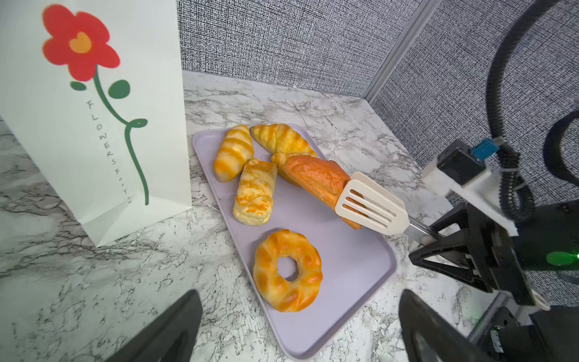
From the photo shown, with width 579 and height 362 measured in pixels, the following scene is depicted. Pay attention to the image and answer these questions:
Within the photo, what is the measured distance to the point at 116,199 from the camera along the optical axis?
213 millimetres

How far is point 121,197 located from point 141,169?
3.6 cm

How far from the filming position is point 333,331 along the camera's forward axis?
27.9 cm

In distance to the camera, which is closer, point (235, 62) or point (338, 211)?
point (338, 211)

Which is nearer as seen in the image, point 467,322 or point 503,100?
point 467,322

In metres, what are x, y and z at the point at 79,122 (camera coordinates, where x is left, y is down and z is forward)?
(0.162, -0.044, 0.150)

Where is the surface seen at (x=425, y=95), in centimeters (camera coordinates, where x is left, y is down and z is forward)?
(-44.6, -29.6, 70.9)

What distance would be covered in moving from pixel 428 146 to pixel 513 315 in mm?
486

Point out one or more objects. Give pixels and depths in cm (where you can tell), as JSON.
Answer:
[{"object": "ring doughnut", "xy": [286, 271]}, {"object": "tray", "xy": [344, 266], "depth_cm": 34.7}, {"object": "orange-brown pastry", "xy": [316, 178], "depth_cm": 25.7}, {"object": "braided roll", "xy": [254, 192], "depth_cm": 30.9}]

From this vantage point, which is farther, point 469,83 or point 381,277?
point 469,83

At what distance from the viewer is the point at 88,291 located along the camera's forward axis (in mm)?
213

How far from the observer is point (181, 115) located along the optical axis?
0.632ft

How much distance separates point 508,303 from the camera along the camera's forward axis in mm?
458

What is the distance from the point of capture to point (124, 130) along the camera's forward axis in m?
0.176

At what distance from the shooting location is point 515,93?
0.531m

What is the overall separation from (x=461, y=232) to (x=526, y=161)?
1.746ft

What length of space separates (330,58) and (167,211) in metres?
0.651

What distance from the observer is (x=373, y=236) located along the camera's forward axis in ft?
1.347
